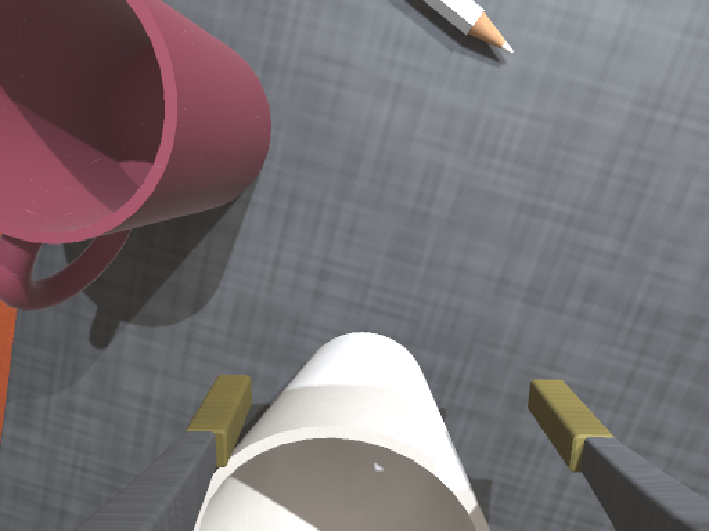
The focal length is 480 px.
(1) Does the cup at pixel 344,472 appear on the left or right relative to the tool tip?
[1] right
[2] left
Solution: [2] left
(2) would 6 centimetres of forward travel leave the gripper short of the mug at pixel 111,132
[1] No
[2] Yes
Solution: [2] Yes
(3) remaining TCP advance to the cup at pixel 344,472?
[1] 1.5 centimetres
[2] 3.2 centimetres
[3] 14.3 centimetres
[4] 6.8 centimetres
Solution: [4] 6.8 centimetres
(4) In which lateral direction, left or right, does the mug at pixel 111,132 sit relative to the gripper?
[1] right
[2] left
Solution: [2] left
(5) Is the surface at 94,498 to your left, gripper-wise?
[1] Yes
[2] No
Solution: [1] Yes
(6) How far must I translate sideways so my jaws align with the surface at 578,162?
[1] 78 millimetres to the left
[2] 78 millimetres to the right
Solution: [2] 78 millimetres to the right
